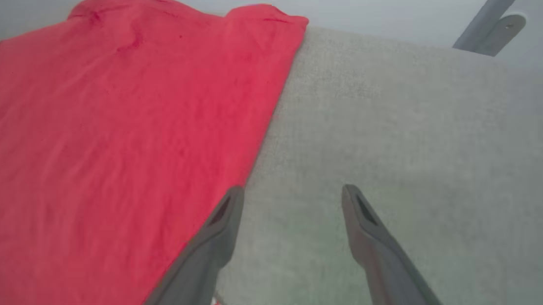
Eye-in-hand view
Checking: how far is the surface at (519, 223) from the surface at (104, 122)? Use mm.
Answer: 384 millimeters
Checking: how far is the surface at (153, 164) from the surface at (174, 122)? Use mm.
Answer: 47 millimeters
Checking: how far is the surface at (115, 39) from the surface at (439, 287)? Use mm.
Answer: 426 millimeters
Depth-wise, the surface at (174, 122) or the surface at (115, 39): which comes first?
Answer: The surface at (174, 122)
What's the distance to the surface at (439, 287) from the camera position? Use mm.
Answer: 178 millimeters
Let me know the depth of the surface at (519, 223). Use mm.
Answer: 177 millimeters
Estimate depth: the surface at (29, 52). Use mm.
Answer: 291 millimeters
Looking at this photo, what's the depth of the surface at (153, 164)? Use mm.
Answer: 226 millimeters
